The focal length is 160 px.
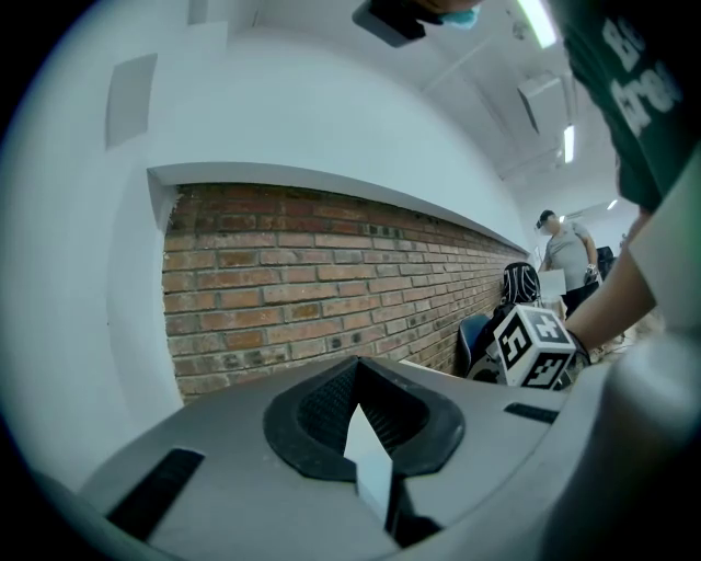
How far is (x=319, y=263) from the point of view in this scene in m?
0.547

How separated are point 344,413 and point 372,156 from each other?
0.713 metres

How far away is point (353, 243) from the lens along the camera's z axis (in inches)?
24.40

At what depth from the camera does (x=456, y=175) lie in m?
0.890

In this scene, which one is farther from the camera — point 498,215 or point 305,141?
point 498,215

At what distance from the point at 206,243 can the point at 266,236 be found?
0.186 metres

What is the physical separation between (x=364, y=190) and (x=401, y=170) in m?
0.212

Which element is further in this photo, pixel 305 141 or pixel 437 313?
pixel 437 313

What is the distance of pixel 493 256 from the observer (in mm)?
1382

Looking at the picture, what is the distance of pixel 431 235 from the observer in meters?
0.869

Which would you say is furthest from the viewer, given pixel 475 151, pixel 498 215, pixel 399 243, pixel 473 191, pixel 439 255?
pixel 475 151

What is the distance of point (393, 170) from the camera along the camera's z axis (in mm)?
577

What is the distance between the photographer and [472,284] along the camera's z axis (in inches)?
40.91

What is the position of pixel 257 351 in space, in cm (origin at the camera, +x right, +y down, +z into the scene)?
(-27.3, 20.8, 41.7)

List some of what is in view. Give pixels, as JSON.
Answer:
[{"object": "person", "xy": [564, 248]}]

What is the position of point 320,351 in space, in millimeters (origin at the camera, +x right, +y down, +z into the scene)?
(-104, 233, 502)

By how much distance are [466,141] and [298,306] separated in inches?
92.26

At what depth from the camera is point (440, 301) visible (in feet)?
2.698
